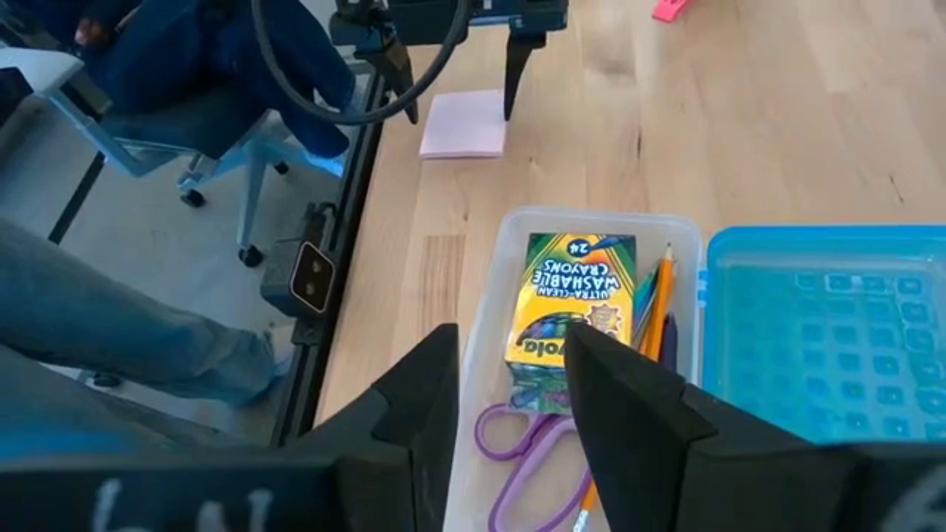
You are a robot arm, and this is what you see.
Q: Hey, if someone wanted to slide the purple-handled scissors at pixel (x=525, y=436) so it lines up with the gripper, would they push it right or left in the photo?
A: left
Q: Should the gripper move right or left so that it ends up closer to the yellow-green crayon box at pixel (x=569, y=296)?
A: right
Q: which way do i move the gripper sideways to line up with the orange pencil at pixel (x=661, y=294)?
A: right
